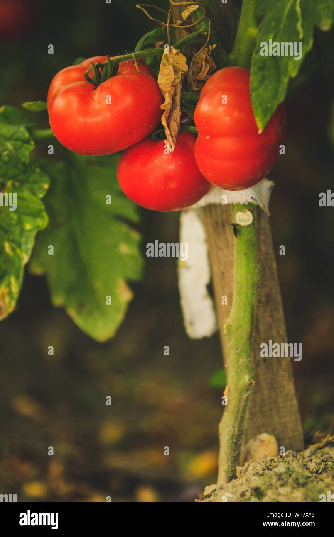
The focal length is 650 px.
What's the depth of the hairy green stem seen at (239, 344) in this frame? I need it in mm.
474 mm

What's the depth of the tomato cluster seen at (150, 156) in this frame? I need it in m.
0.47 m

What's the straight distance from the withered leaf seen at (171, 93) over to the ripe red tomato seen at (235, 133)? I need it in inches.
2 in

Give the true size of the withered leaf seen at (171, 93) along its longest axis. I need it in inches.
3 in

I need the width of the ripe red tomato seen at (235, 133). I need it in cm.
6 cm

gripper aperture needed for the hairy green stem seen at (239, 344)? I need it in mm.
17 mm

